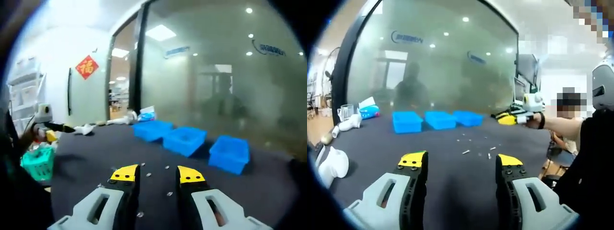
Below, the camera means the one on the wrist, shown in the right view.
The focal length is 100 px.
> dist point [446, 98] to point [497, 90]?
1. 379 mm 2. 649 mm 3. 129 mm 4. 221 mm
2
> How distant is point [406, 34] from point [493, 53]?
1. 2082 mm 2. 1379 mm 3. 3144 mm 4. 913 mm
4
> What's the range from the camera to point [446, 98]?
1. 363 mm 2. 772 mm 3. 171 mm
2
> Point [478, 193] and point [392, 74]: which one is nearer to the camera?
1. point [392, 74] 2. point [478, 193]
2
